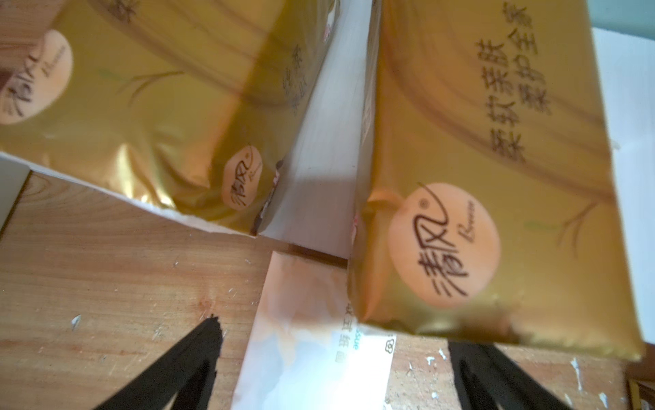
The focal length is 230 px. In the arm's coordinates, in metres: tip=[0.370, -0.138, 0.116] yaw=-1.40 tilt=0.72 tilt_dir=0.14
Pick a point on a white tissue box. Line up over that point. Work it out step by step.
White tissue box: at (311, 354)
Going straight down, the gripper lands at: (329, 306)
Error right in the image ≈ -0.010 m
Error up in the image ≈ -0.025 m
Image right, in the arm's axes = (cos(yaw), sin(yaw)) = (cos(-1.40), sin(-1.40)) = (0.170, -0.985)
Image up, in the arm's axes = (-sin(yaw), cos(yaw)) = (0.985, 0.170)
Move = error right × image right + error up × image up = -0.010 × (0.170, -0.985) + (-0.025) × (0.985, 0.170) = (-0.026, 0.006) m
Target = tip + move = (0.370, -0.138) + (-0.026, 0.006) = (0.344, -0.132) m
Distance to move = √((-0.026)² + 0.006²) = 0.027 m
Already lined up (within 0.02 m)? 0.027 ≥ 0.02, so no
